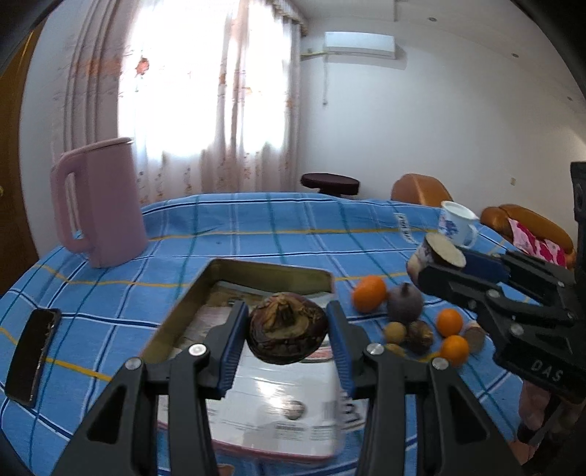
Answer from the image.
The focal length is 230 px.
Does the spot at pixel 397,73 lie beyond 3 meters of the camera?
Nope
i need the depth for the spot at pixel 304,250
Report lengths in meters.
Its depth is about 0.387 meters.
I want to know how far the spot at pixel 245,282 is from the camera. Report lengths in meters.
I'd say 0.276 meters.
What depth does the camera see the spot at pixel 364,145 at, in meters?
Looks like 2.237 meters.
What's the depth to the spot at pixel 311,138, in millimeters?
It's about 2397 millimeters away.
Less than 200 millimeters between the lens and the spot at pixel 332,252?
Nope
